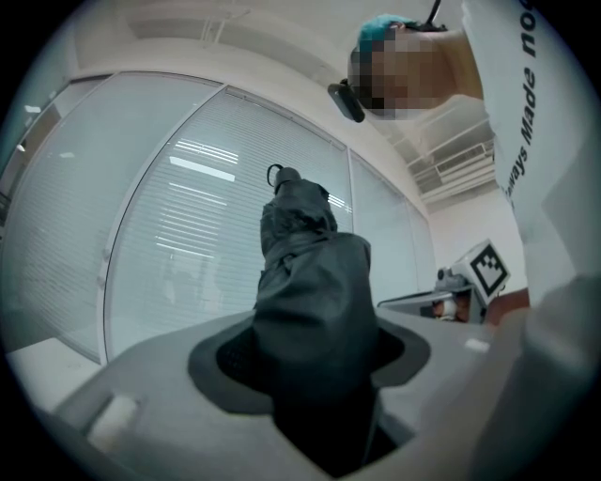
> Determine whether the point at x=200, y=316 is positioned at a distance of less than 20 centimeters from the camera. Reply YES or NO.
NO
